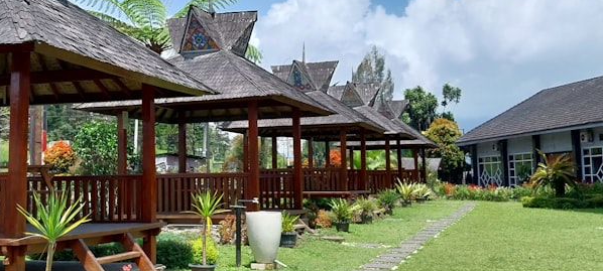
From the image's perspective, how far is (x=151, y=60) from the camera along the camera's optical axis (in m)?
10.4

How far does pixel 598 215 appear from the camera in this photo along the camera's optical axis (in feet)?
74.5

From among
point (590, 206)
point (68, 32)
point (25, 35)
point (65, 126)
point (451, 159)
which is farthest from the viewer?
point (65, 126)

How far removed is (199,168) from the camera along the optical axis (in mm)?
39090

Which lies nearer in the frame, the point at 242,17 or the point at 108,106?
the point at 108,106

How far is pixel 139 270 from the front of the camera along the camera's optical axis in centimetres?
963

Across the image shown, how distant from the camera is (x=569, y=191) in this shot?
2736 centimetres

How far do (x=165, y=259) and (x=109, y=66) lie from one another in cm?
405

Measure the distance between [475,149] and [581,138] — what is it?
11232 millimetres

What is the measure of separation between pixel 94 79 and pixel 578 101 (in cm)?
3151

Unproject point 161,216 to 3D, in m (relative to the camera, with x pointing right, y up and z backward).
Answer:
(-2.84, -1.64, -14.39)

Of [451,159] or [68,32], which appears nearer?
[68,32]

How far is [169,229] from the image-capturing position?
1445 cm

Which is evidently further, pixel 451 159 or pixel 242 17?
pixel 451 159

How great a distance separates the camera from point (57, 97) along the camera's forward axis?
12116 mm

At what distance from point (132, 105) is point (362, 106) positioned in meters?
17.5

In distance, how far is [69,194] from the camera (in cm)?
1045

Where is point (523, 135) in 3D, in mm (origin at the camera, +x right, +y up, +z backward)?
(10924, 33, -36702)

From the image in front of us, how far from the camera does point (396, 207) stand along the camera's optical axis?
2854cm

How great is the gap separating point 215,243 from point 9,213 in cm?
655

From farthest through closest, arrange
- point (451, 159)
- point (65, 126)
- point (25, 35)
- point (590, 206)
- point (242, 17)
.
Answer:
1. point (65, 126)
2. point (451, 159)
3. point (590, 206)
4. point (242, 17)
5. point (25, 35)

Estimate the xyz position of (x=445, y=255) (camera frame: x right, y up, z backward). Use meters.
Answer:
(2.46, -2.07, -12.79)

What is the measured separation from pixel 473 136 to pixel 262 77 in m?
29.5
